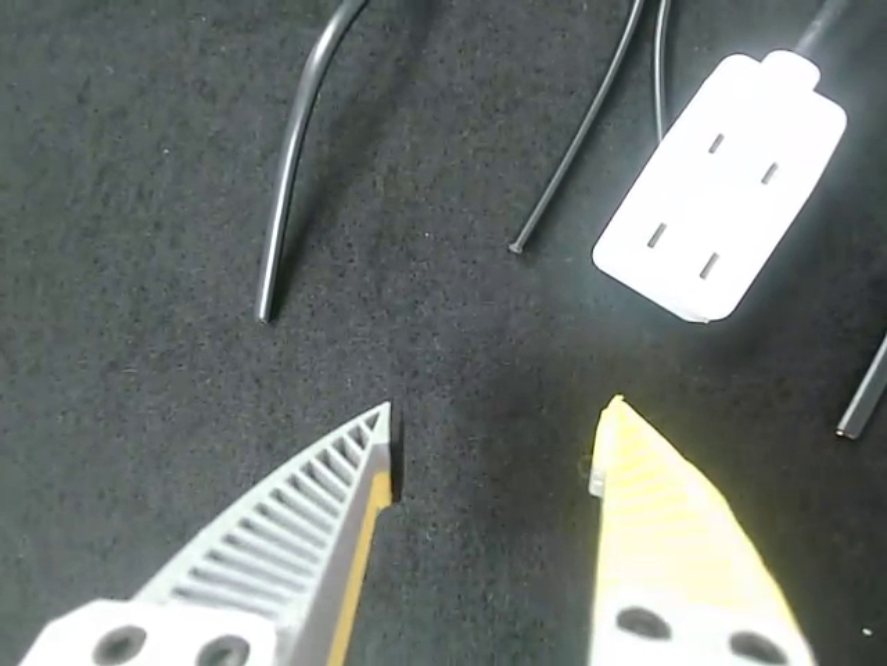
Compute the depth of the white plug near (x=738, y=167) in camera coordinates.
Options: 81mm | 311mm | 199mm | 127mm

127mm

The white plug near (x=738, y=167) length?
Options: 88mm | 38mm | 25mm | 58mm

58mm

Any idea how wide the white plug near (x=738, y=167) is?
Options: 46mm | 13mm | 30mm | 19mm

30mm

